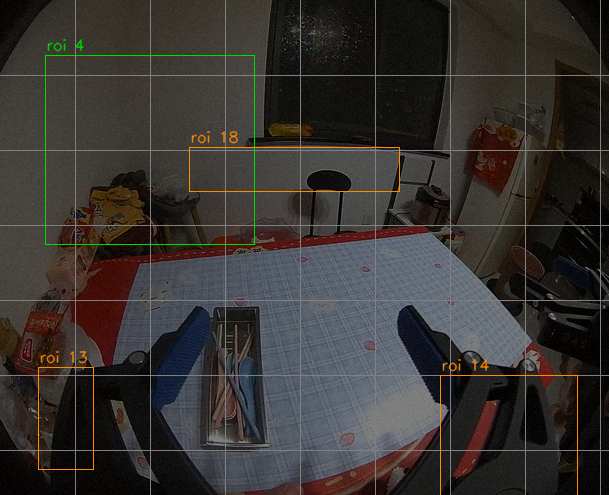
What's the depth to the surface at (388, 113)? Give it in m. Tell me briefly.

Looks like 1.428 meters.

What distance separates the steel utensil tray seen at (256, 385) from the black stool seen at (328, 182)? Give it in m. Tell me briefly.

About 1.104 meters apart.

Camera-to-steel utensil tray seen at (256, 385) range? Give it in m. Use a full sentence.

The camera is 0.343 meters from the steel utensil tray seen at (256, 385).

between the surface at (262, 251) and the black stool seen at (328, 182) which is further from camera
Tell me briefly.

My answer is the black stool seen at (328, 182).

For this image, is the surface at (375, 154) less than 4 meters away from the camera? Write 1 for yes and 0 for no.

1

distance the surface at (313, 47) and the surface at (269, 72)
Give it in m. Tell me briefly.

Looks like 0.326 meters.

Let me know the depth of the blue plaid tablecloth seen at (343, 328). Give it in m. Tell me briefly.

0.486 meters from the camera.

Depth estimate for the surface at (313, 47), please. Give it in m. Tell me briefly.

I'd estimate 1.027 meters.

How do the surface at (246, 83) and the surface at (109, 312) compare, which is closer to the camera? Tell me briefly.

The surface at (109, 312) is closer to the camera.

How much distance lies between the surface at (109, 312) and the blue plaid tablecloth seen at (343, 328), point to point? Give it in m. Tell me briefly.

That's roughly 0.585 meters.

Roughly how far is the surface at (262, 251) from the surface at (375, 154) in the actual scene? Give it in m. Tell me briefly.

~1.147 meters

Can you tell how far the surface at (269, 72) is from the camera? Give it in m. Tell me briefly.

Approximately 1.045 meters.

